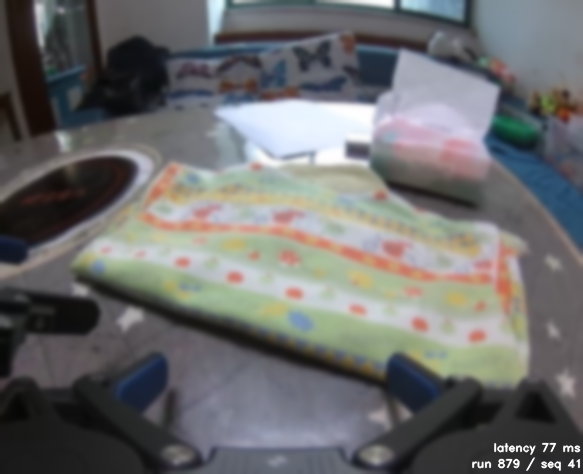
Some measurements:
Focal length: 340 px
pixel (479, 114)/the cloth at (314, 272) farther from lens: pixel (479, 114)
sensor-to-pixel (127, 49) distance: 165.0 cm
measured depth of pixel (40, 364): 15.9 cm
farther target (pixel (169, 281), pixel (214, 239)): pixel (214, 239)
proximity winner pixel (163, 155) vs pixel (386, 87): pixel (163, 155)
